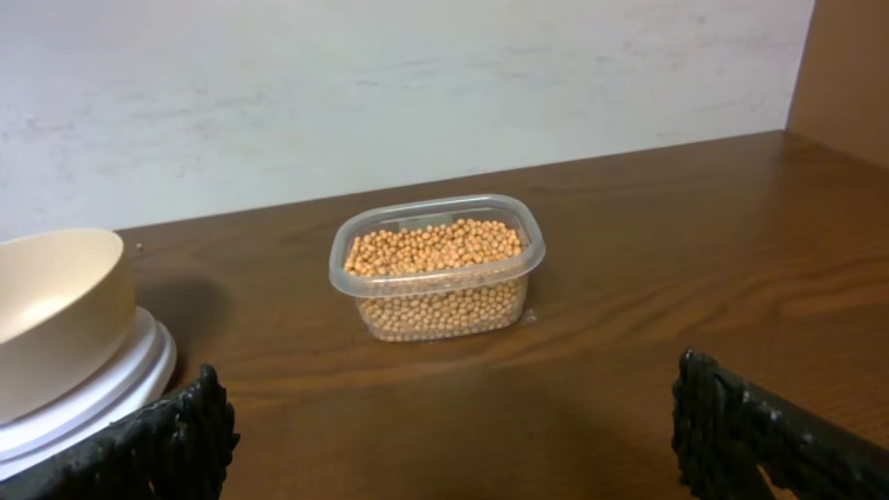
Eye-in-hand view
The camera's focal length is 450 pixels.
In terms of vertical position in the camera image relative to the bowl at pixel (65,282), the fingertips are further down.
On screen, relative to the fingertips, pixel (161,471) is lower.
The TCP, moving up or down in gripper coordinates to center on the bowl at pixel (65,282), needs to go 10.7 centimetres down.
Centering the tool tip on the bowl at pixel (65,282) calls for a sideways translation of 30.8 centimetres left.
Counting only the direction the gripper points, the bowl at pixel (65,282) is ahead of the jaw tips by 24.7 centimetres.
